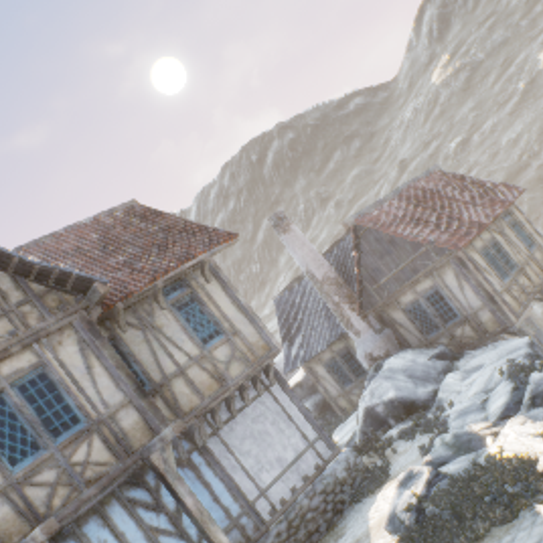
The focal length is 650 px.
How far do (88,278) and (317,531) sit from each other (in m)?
7.72

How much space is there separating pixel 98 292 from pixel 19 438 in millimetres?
3065

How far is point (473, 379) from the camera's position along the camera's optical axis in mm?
16843

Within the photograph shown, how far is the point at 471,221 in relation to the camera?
22520 mm

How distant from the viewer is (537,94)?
239 feet

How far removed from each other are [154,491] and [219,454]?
9.92 ft

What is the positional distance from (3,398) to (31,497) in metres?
1.78

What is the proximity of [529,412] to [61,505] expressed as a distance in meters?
8.37

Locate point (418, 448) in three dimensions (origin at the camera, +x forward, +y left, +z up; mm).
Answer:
(15673, -3617, -4420)

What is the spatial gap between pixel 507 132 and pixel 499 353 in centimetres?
5898

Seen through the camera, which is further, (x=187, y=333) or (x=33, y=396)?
(x=187, y=333)

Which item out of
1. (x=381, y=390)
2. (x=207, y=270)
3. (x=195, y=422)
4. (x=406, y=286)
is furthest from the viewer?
(x=406, y=286)

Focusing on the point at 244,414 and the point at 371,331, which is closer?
the point at 244,414

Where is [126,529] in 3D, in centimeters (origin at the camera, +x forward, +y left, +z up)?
(1108, 255, -458)

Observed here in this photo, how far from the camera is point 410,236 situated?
2139cm

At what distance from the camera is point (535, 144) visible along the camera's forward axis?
6233 cm

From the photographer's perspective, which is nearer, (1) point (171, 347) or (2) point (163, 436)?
(2) point (163, 436)

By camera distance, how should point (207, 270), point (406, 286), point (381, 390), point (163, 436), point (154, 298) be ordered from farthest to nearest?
1. point (406, 286)
2. point (381, 390)
3. point (207, 270)
4. point (154, 298)
5. point (163, 436)

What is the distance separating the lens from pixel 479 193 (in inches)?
999

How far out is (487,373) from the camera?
15865 mm

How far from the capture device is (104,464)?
11.3 meters

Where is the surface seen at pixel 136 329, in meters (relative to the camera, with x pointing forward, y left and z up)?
(14.44, 3.01, -1.35)

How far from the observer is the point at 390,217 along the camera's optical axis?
894 inches
